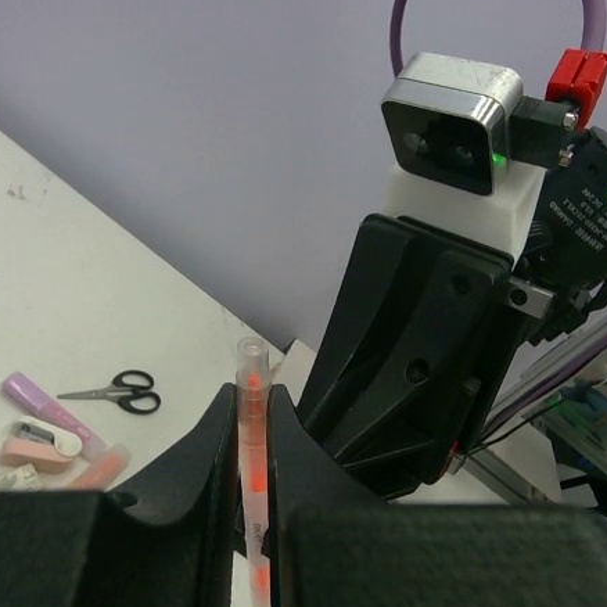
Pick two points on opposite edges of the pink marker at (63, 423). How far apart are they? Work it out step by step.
Real size ≈ 11.7 cm
Edges: (8, 378), (101, 455)
Size in the image = √((101 − 8)² + (455 − 378)²) = 121 px
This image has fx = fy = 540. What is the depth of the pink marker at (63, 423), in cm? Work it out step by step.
Distance = focal length × real size / size in the image = 540 × 11.7 / 121 = 52.2 cm
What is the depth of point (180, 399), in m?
0.658
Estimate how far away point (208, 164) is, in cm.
77.9
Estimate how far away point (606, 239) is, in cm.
22.9
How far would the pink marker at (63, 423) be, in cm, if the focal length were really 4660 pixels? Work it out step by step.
Distance = focal length × real size / size in the image = 4660 × 11.7 / 121 = 450.6 cm
